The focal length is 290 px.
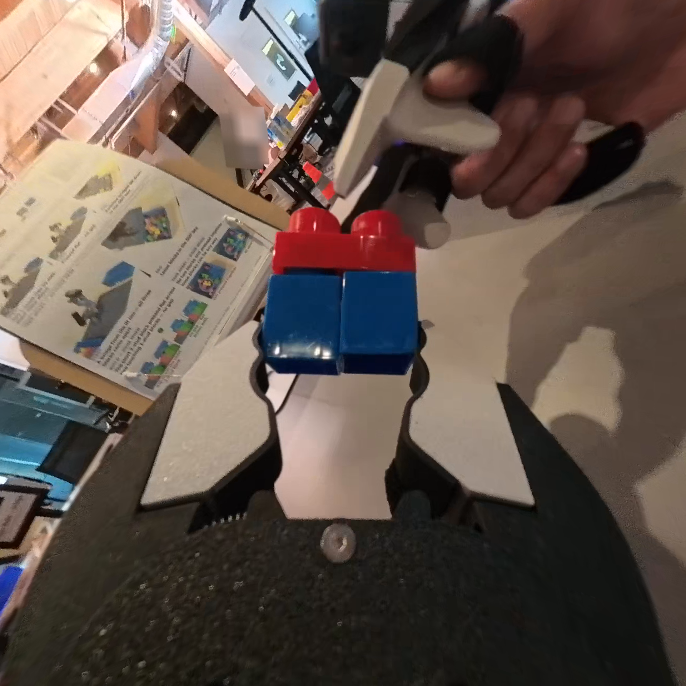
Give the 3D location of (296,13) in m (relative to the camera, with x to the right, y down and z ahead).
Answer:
(-0.794, -5.565, 4.865)

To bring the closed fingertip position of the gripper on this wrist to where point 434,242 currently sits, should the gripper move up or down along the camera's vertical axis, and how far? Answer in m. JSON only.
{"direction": "up", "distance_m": 0.054}

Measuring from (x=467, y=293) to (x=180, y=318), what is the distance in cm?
34.9

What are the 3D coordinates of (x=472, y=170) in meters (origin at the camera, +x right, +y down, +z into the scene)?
(0.073, -0.098, 0.164)

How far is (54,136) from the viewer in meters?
4.08

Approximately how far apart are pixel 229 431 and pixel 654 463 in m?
0.20

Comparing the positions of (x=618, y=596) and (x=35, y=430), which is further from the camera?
(x=35, y=430)

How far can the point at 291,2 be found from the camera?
480.2 centimetres

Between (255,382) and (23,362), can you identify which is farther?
(23,362)

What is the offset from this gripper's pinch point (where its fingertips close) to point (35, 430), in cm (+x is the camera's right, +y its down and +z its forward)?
(-361.4, 103.8, 324.5)

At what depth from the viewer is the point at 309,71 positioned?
4.54 metres

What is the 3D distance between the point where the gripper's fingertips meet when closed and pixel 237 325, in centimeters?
27.0

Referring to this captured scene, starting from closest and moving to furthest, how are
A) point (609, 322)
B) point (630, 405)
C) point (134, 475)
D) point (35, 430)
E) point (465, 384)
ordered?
1. point (134, 475)
2. point (465, 384)
3. point (630, 405)
4. point (609, 322)
5. point (35, 430)

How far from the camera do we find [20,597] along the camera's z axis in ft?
5.61

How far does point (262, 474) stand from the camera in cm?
7.0

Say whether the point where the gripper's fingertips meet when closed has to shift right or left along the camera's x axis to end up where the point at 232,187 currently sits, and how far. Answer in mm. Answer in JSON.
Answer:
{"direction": "left", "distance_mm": 164}

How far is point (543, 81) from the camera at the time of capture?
0.15 meters

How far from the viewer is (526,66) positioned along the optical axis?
147mm

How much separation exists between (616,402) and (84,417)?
362.5 cm

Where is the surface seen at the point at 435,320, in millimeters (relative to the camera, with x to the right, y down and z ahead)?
(97, -23, 301)

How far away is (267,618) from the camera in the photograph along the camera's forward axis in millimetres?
41

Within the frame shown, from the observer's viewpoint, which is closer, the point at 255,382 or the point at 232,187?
the point at 255,382

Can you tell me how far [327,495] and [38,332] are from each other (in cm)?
39.4

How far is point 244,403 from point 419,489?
52 millimetres

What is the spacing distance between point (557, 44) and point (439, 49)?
2.56 inches

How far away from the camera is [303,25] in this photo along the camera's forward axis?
318.7 cm

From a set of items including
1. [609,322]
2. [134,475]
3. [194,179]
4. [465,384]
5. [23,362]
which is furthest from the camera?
[23,362]
